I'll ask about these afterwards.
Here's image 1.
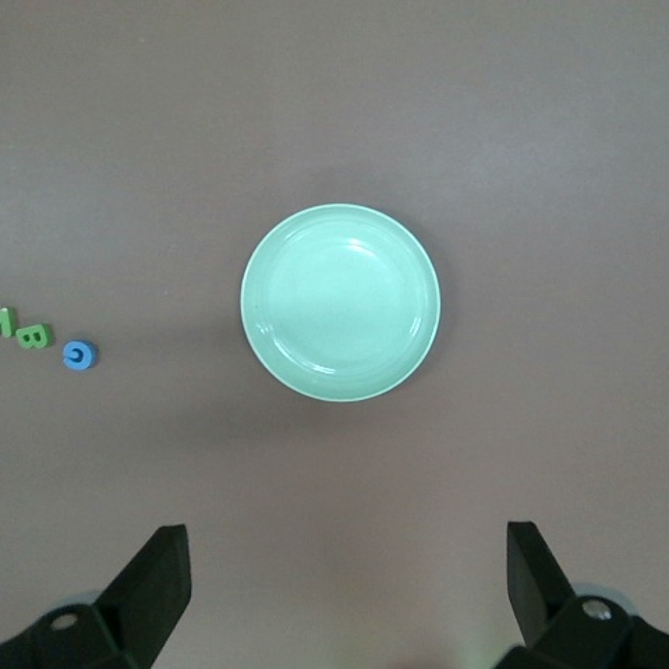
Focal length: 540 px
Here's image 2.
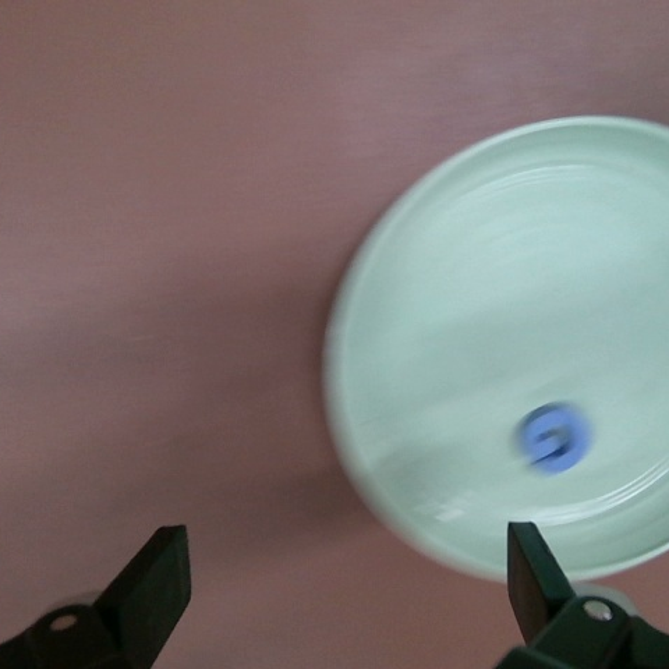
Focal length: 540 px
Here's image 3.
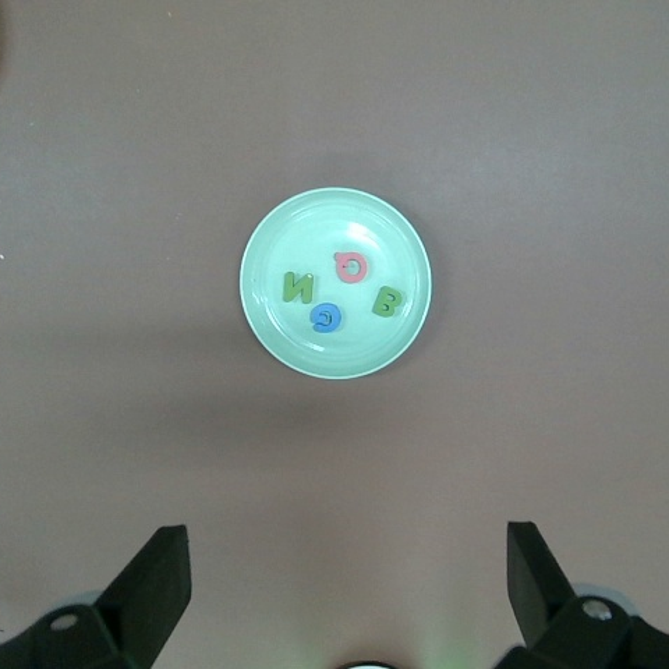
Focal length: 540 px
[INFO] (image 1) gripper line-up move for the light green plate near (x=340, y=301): 0.029 meters to the left; 0.050 meters up
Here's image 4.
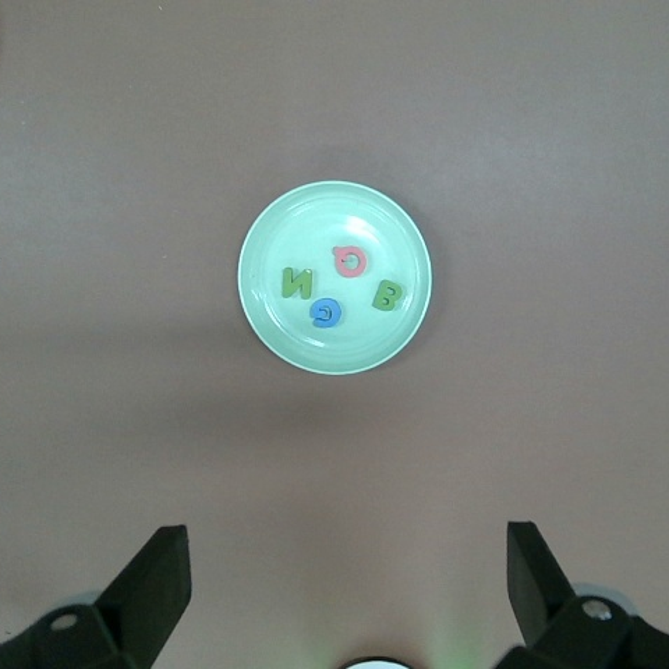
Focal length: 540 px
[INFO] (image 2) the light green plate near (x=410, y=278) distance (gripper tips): 0.110 meters
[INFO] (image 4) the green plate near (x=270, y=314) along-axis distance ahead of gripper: 0.416 meters
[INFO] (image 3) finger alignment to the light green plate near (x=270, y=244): 0.103 meters to the left; 0.109 meters up
